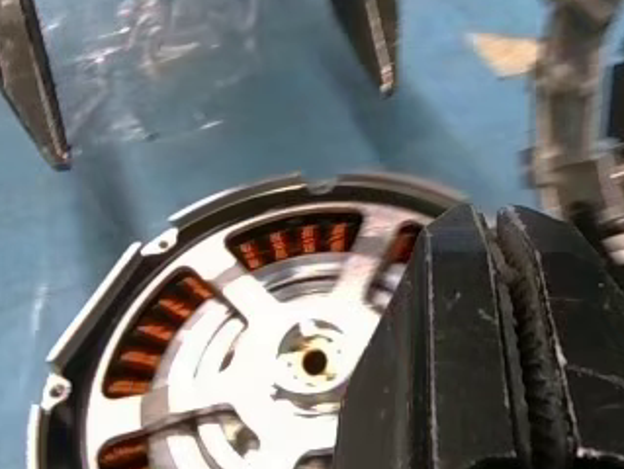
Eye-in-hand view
Using depth, how far is the point at <476, 411> from the point at <345, 106>? Don't use digits. -> Eighteen centimetres
The point at <44, 358> or the point at <229, 51>, which one's closer? -> The point at <44, 358>
Which one is closer up, the point at <345, 106> or the point at <239, 454>? -> The point at <239, 454>
distance from camera to the point at <398, 298>? Don't use digits. -> Eight centimetres
